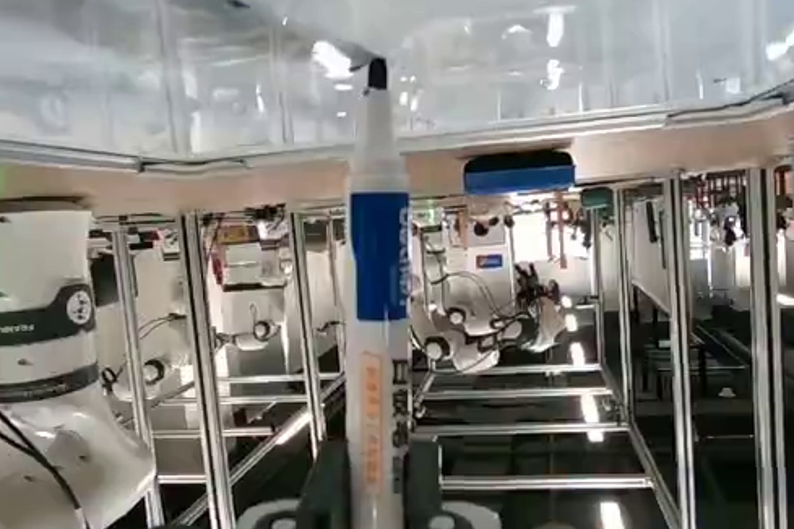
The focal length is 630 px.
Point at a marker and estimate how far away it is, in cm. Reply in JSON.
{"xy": [377, 182], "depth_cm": 12.8}
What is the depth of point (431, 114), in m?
0.24
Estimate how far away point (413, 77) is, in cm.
17.9
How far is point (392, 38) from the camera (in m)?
0.14
